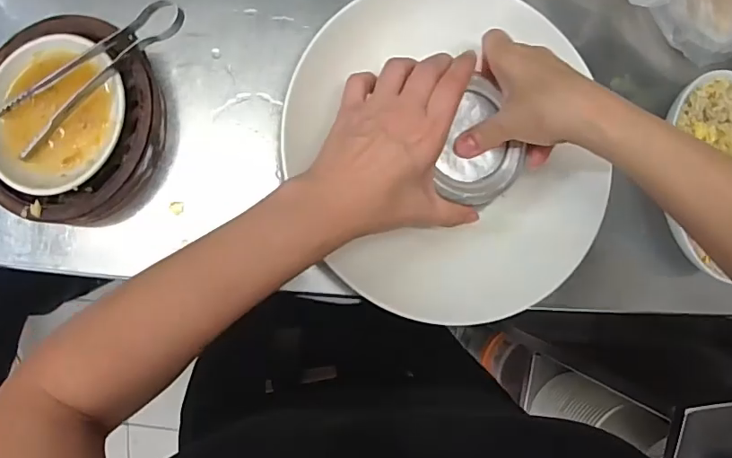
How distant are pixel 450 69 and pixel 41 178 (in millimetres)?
289

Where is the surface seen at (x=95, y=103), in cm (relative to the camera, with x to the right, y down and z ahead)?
(-18.4, -8.7, 33.9)

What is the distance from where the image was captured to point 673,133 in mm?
257

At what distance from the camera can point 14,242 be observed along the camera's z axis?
14.56 inches

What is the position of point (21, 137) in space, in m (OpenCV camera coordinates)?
(-0.242, -0.066, 0.330)

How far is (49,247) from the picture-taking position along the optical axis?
0.374 m

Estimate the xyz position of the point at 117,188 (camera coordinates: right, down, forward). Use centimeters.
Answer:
(-16.1, -2.7, 33.2)

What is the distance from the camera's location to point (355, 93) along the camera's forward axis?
0.360 m

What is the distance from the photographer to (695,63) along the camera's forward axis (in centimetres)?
46.9

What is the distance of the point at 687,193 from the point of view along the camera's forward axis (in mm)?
247

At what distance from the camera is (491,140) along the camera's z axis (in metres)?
0.360

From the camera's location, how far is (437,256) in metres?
0.400

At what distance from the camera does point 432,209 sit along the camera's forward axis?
36.1cm

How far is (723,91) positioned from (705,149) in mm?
275
